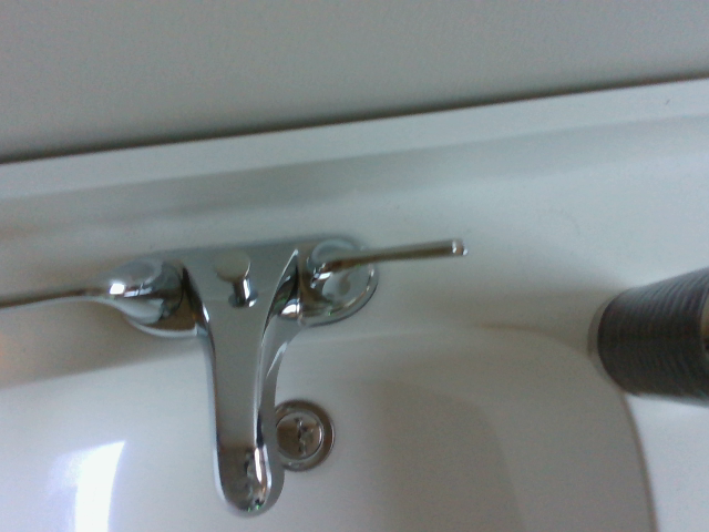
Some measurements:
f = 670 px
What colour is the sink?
The sink is white.

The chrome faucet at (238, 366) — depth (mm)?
315

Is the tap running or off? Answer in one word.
Off

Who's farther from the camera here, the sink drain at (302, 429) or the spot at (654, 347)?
sink drain

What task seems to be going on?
No clear task is visible; the camera is just looking down at a bathroom-style sink.

